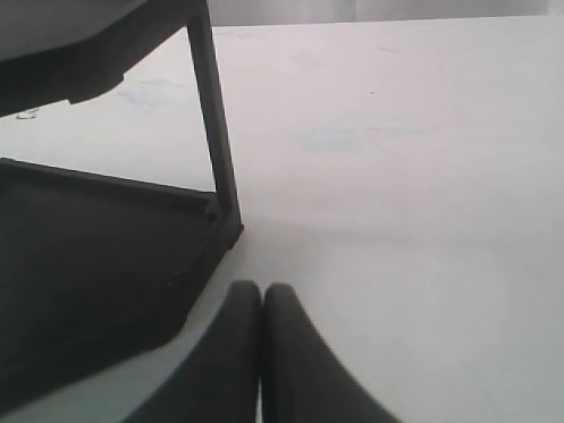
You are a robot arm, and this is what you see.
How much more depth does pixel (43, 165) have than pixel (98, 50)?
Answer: 28.5 cm
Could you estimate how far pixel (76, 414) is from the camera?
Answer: 29.5 cm
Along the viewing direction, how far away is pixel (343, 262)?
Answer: 36.8 cm
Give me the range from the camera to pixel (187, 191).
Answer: 41.2 cm
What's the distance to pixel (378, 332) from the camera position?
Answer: 32.2 cm
